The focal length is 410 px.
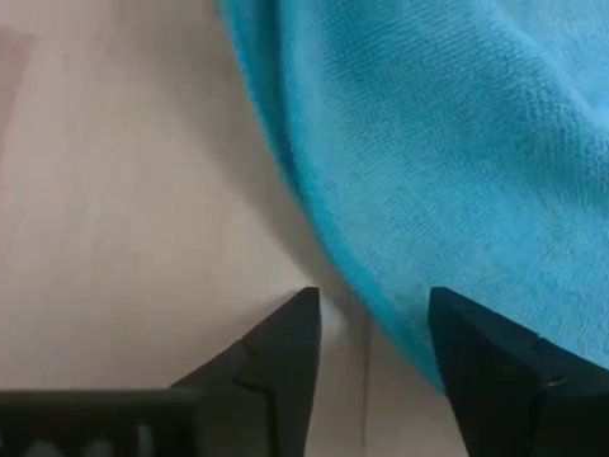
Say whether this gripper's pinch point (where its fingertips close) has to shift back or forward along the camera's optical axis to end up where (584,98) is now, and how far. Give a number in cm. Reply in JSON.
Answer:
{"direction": "forward", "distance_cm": 2.8}

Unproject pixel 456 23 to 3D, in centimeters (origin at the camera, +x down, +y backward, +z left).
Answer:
(-6.0, -11.7, -4.4)

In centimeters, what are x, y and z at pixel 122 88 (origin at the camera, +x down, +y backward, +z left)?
(-3.4, -10.4, 4.4)

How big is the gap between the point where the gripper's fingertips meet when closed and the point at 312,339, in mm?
26

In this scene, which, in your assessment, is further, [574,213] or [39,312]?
[574,213]

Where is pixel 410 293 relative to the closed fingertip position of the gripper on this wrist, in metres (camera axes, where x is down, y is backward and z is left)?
(-0.001, -0.003, -0.010)

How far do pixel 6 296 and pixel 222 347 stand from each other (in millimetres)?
46

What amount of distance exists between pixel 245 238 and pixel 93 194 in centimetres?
3.6

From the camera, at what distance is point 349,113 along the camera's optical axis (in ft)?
0.38

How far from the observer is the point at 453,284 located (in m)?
0.12

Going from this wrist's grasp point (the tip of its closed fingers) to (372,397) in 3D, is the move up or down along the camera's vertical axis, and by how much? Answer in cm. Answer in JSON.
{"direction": "down", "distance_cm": 2.5}

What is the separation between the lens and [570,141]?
123mm

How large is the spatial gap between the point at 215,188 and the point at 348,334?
0.05 m

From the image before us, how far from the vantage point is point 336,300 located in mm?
109

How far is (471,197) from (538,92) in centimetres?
3.9

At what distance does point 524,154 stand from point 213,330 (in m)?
0.10

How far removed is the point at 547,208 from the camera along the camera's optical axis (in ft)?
0.41

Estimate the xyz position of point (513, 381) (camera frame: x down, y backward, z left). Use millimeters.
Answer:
(25, -63, -34)

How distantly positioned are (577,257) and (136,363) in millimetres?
129

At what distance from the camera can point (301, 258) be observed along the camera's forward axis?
0.11 m

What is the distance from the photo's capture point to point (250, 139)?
11.0cm

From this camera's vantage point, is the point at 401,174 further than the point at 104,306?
Yes

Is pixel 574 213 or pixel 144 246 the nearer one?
pixel 144 246

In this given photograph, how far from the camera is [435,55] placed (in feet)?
0.39

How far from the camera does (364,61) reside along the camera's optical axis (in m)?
0.12
